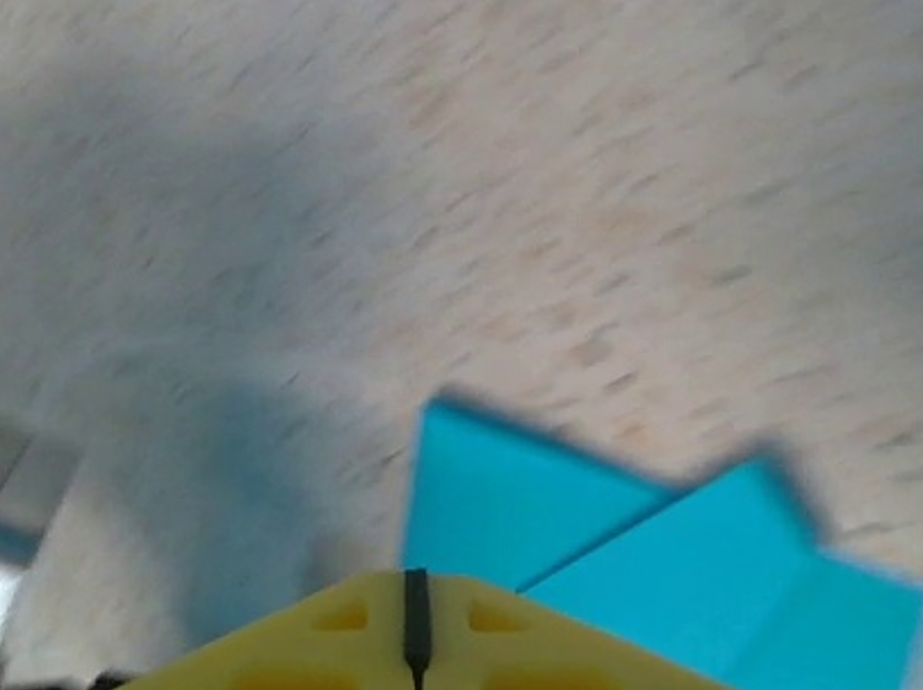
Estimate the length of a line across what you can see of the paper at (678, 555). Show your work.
Actual span ≈ 9.5 cm
Endpoints: (422, 411), (910, 687)
Span in pixels = √((910 - 422)² + (687 - 411)²) = 561 px
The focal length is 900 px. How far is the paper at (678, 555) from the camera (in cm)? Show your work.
Depth = focal length · actual span / span in pixels = 900 · 9.5 / 561 = 15.2 cm
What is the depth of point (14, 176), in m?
0.32
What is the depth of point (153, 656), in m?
0.26
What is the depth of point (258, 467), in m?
0.22
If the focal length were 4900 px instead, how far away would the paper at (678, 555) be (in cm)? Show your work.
Depth = focal length · actual span / span in pixels = 4900 · 9.5 / 561 = 83.0 cm
